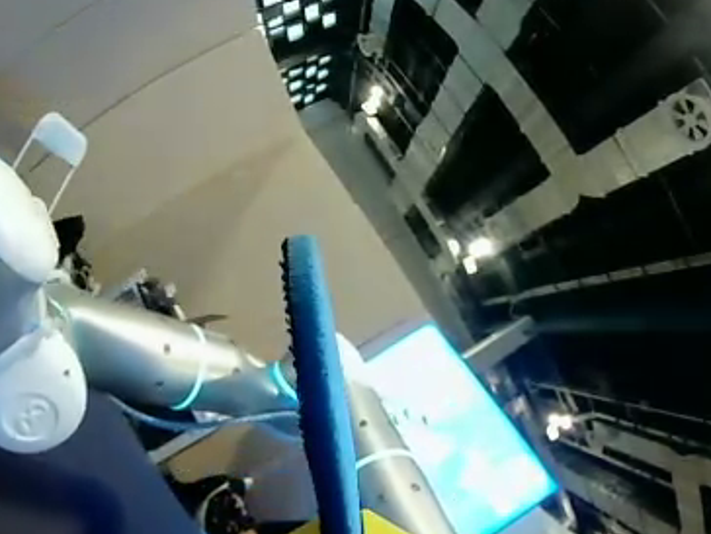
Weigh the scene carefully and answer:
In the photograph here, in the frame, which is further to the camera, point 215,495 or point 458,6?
point 458,6

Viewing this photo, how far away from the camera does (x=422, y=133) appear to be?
8.255 m

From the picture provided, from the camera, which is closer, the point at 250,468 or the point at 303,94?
the point at 250,468

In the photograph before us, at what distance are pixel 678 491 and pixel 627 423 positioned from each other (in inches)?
62.80

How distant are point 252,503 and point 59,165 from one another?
233.2 centimetres

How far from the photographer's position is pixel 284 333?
2.286 meters

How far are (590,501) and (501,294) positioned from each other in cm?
477.0

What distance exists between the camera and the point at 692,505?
4177 millimetres

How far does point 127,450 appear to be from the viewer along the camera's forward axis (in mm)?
791

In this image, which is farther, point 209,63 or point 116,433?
point 209,63

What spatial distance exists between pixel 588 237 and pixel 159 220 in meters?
5.683

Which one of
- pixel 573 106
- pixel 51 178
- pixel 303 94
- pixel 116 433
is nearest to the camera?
pixel 116 433

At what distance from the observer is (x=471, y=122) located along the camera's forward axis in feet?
22.499

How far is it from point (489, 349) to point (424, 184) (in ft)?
12.614

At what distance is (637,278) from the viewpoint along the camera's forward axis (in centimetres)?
490.9

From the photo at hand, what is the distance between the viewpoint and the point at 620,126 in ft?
13.756

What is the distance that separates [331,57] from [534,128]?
4.798 meters

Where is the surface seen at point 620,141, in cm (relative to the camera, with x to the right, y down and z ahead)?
(327.9, -176.7, 431.9)

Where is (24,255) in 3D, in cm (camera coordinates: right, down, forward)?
(-16.9, -1.7, 16.4)

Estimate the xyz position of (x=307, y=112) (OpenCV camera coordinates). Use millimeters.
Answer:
(-1116, -3746, 9426)

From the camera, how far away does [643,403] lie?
17.144ft

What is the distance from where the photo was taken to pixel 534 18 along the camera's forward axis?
454.0 centimetres

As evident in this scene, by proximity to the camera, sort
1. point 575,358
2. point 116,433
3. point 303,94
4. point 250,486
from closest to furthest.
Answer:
point 116,433 → point 250,486 → point 575,358 → point 303,94
